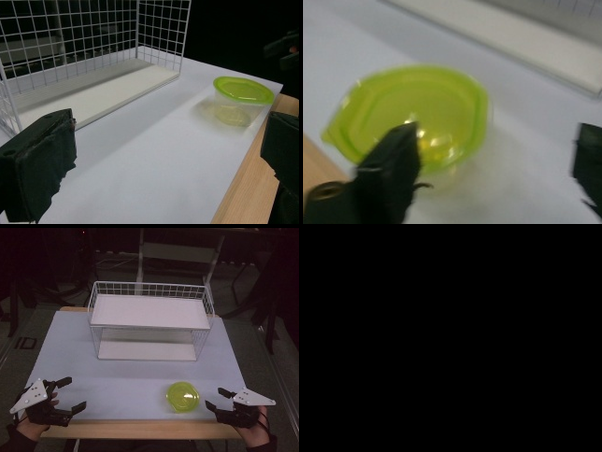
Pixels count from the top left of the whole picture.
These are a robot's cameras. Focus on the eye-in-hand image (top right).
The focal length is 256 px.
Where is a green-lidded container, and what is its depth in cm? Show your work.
Position in the image: (417, 114)
Edges: (340, 105), (484, 130)
Apparent span = √((484 - 340)² + (130 - 105)²) = 146 px
Physical span ≈ 10.0 cm
Distance from the camera = focal length × physical span / apparent span = 256 × 10.0 / 146 = 17.5 cm
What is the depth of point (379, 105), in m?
0.183
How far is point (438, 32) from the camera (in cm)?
36.6
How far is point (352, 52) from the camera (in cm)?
32.8
